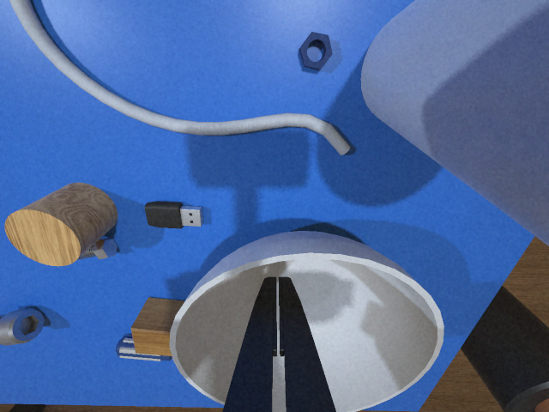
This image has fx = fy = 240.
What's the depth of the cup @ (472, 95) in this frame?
about 41 millimetres
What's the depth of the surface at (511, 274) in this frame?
about 1266 millimetres
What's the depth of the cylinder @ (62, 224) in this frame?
about 117 millimetres
